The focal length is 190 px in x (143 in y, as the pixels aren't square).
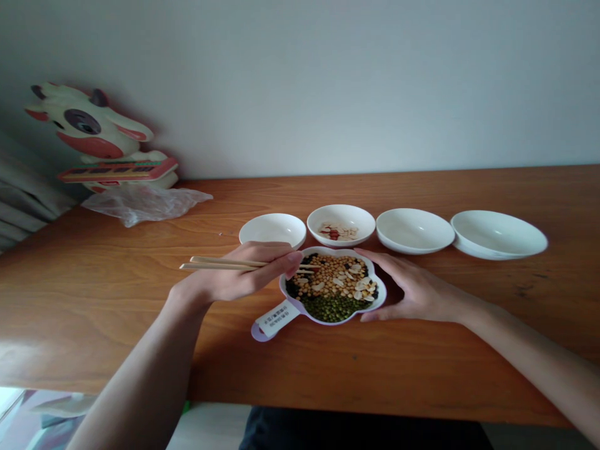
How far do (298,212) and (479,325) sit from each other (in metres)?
0.364

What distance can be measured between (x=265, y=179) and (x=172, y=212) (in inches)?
11.00

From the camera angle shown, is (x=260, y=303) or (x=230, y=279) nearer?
(x=230, y=279)

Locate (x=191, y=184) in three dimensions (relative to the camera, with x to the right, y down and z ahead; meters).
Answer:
(-0.335, -0.168, 0.594)

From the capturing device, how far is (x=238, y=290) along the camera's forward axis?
190 mm

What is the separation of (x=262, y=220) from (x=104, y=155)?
0.508 meters

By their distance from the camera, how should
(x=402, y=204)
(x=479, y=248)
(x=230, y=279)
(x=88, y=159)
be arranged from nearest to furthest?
(x=230, y=279) → (x=479, y=248) → (x=402, y=204) → (x=88, y=159)

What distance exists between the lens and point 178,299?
0.642 feet

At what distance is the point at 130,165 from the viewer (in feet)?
1.628

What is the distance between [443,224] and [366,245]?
129mm

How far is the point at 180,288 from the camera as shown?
0.207 meters

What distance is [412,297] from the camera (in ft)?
0.815

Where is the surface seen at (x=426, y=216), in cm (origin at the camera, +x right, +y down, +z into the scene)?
(21.9, -2.0, 34.2)

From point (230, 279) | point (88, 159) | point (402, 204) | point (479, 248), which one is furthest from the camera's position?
point (88, 159)

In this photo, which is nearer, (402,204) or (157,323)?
(157,323)

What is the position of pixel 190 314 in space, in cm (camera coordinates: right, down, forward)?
(-11.0, 11.9, 19.2)

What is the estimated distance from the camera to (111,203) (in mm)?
450

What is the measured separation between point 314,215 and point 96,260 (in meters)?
0.452

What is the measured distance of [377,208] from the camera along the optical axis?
0.442m

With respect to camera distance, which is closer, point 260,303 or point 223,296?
point 223,296

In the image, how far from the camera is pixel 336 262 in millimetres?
323

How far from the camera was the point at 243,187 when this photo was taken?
548 mm

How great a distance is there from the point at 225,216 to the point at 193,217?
0.260ft
